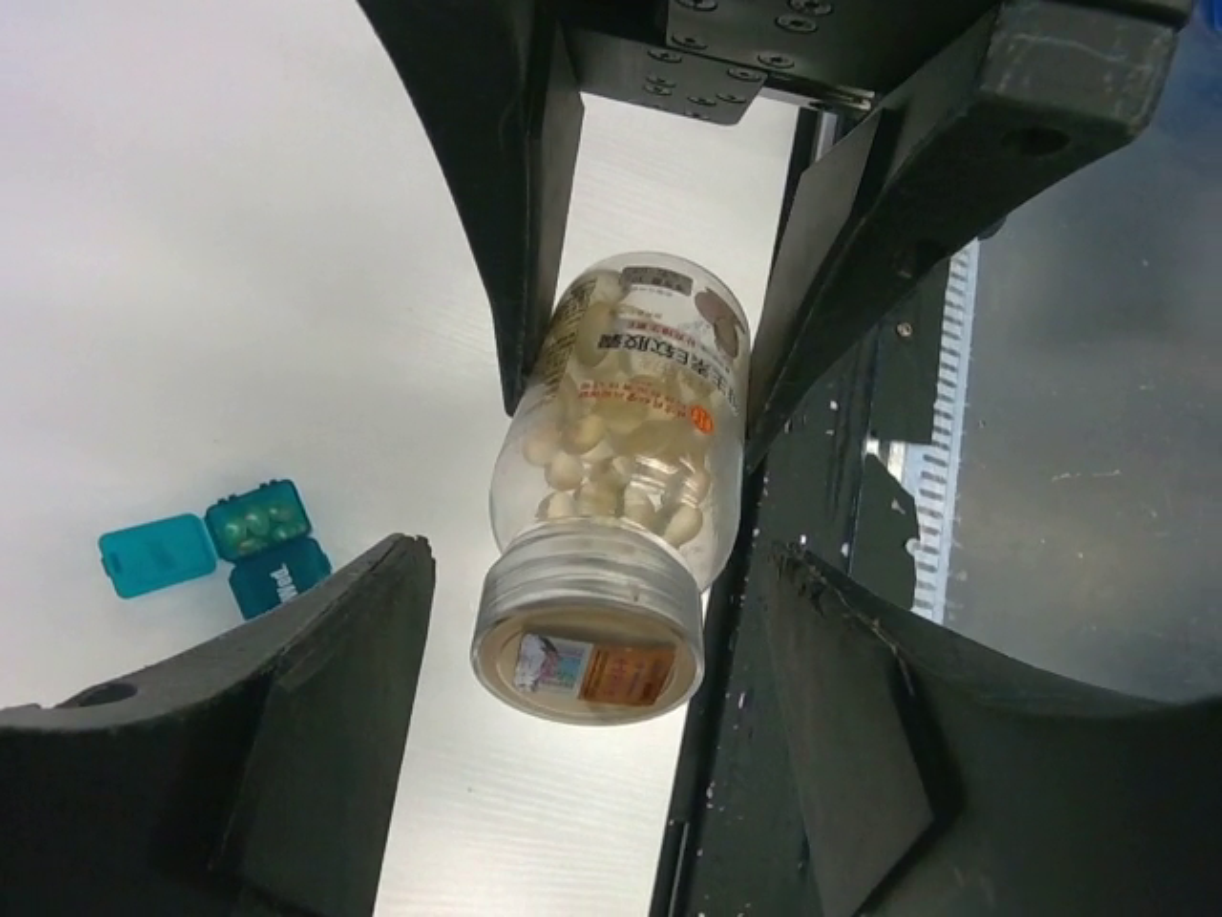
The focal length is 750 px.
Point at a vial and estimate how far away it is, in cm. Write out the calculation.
Pixel: (617, 476)
Endpoints: (493, 473), (737, 503)
Size in the image = sqrt((737 - 493)^2 + (503 - 473)^2) = 246 px
Actual size ≈ 4.8 cm
Depth = focal length * actual size / size in the image = 750 * 4.8 / 246 = 14.6 cm
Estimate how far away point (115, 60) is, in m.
0.372
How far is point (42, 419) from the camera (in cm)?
33.0
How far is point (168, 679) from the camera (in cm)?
7.8
